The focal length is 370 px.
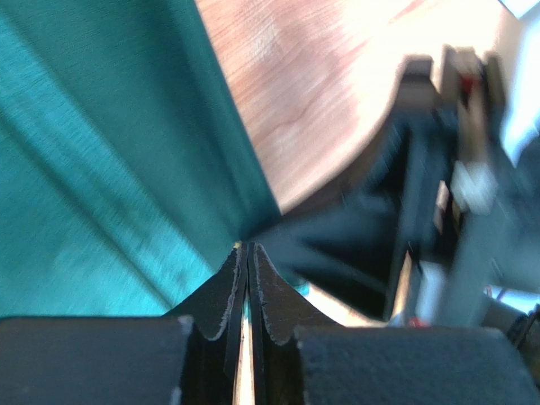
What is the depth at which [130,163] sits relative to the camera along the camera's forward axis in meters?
0.153

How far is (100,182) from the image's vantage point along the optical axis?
14.7cm

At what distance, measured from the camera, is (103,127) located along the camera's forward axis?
142mm

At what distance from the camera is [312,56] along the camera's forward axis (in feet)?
0.654

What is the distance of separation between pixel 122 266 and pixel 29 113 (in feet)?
0.245

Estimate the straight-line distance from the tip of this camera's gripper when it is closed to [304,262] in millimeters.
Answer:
39

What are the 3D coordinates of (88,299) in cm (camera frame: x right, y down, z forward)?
(-8.1, 4.3, 15.8)

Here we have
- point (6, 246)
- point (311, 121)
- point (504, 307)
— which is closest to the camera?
point (6, 246)

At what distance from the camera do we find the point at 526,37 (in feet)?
0.286

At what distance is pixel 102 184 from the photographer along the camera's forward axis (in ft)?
0.485

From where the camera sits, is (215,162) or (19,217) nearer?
(19,217)

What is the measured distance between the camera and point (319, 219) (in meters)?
0.152

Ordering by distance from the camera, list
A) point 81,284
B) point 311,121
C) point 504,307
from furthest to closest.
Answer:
point 504,307
point 311,121
point 81,284

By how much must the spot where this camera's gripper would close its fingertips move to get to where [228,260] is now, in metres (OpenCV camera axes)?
(-0.005, -0.001, -0.027)

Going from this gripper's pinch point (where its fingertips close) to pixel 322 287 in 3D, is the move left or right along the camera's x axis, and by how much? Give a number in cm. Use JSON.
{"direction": "right", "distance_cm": 3.4}

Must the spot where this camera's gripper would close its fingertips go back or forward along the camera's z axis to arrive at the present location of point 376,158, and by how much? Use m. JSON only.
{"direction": "back", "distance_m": 0.032}

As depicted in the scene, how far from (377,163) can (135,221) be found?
107 mm

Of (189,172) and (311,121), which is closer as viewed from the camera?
(189,172)

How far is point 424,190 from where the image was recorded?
11.3cm

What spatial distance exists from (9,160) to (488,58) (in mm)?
166

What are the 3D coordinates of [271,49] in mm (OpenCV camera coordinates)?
(1, -76, 182)

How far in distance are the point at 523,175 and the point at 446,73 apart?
0.127 ft

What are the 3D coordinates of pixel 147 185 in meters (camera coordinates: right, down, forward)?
(-0.055, -0.007, 0.161)

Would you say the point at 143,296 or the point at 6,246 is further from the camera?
the point at 143,296

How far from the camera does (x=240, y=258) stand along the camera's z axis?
12.4cm

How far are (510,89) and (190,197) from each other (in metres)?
0.131

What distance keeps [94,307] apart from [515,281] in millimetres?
164
